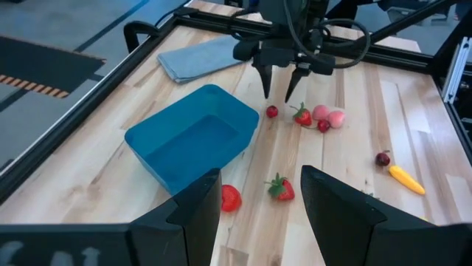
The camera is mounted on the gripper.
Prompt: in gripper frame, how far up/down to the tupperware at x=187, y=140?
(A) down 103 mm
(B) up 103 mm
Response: A

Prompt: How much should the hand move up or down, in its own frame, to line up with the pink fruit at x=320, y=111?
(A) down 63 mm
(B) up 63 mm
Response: A

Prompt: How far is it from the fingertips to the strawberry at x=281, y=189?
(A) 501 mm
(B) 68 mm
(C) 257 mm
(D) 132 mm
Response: C

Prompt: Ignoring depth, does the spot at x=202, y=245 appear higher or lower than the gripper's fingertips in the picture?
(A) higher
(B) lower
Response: B

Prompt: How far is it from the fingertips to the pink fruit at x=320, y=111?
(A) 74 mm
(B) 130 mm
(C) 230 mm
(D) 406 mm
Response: D

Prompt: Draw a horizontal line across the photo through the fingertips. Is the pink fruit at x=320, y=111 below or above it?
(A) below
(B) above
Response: B

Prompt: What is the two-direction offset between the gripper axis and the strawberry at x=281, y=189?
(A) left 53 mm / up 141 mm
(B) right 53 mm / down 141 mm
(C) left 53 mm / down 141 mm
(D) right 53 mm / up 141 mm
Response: B

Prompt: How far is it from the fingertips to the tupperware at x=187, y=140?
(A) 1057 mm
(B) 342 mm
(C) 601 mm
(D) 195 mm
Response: B

